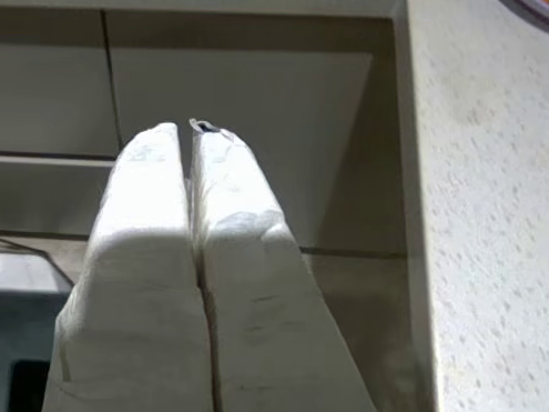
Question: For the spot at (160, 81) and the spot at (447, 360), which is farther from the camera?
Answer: spot at (160, 81)

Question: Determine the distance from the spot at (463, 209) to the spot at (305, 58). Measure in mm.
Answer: 196

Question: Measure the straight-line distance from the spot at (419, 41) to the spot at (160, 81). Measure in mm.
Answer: 238

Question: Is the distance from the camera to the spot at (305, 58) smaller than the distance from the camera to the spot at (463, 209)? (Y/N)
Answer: N

